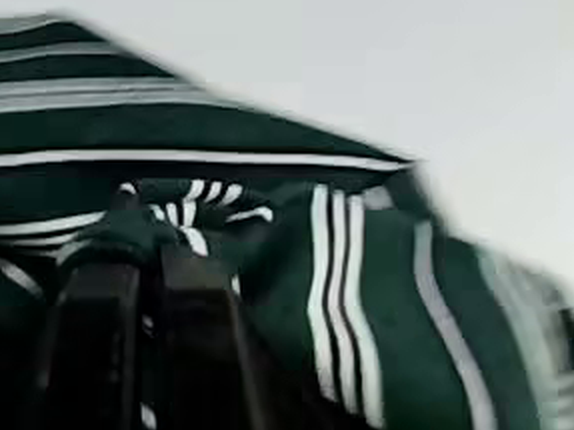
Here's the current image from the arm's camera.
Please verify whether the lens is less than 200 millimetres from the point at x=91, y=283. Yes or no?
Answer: Yes.
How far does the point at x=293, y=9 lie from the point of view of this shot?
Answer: 224 millimetres.
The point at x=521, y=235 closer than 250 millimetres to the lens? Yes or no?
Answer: Yes.
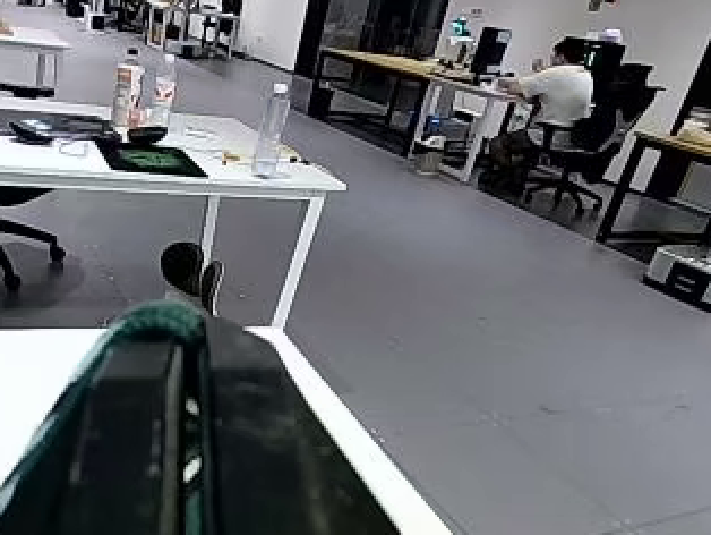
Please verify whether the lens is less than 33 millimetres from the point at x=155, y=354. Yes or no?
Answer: No.
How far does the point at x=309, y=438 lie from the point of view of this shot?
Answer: 72 millimetres.
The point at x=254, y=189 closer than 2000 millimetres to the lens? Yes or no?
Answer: Yes.
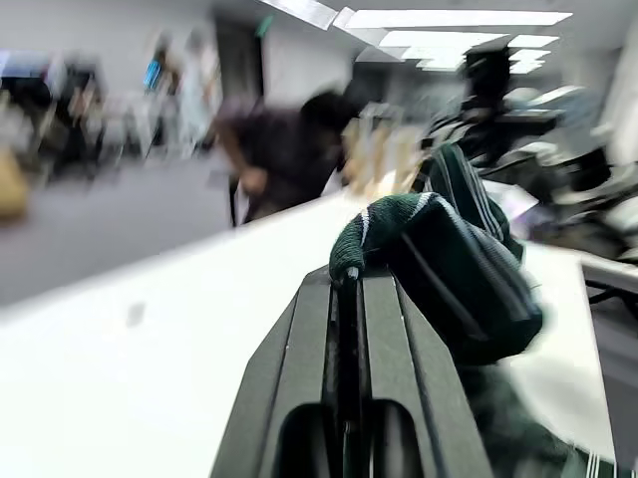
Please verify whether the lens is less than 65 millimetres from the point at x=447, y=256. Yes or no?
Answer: No.
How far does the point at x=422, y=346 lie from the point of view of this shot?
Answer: 61 millimetres.
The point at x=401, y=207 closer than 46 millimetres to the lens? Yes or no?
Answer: No.
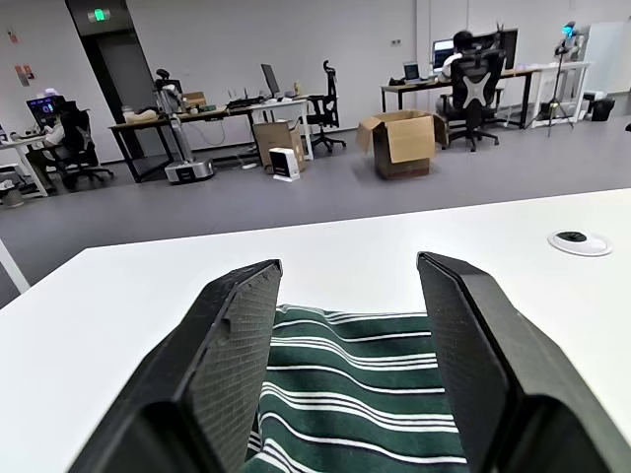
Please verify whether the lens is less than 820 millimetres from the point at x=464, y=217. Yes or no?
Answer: Yes.
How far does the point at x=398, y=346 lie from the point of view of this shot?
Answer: 265 millimetres.
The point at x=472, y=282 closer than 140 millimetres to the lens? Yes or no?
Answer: Yes.
